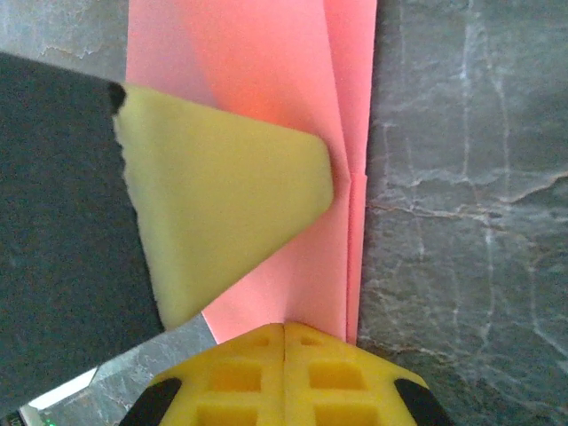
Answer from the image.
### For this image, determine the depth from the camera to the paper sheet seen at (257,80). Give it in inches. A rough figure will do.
3 in

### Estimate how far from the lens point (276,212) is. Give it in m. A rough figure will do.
0.06 m

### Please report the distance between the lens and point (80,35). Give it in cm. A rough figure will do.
15 cm

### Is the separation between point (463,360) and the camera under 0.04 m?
nope

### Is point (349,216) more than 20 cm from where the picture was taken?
nope

